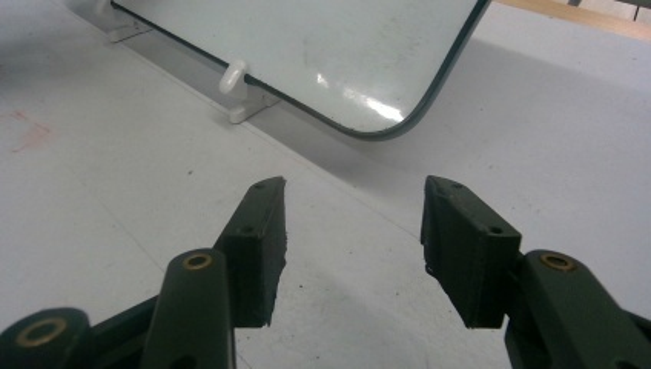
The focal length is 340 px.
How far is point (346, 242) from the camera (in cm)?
16.6
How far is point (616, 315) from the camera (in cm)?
5.3
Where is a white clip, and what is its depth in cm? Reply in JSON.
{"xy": [257, 99], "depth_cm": 22.1}
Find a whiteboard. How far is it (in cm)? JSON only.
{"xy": [350, 57], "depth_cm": 17.6}
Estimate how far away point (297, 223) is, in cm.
17.3
